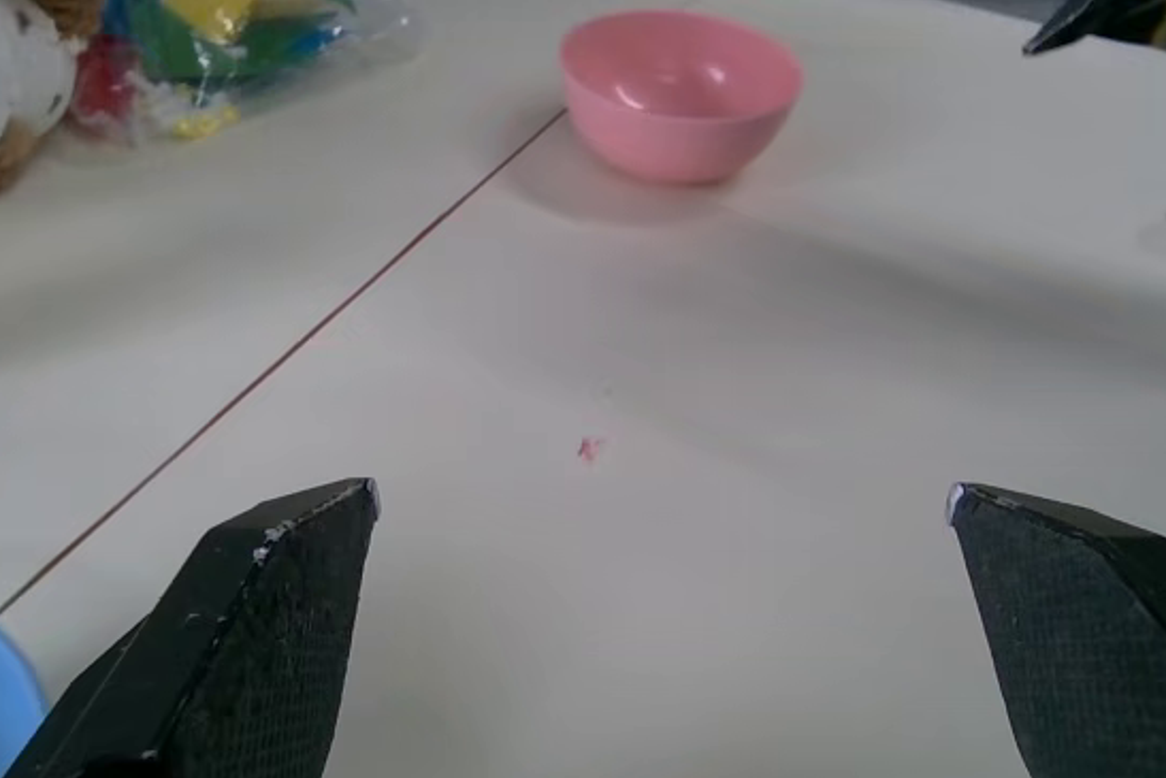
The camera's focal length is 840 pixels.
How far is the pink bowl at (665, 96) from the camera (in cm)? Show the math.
True size ≈ 11.5 cm
Opposite edges: (568, 96), (796, 96)
Apparent size = 796 − 568 = 228 px
Depth = focal length × true size / apparent size = 840 × 11.5 / 228 = 42.4 cm
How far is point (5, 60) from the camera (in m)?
0.332
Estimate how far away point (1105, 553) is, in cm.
7.4
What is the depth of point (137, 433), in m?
0.288
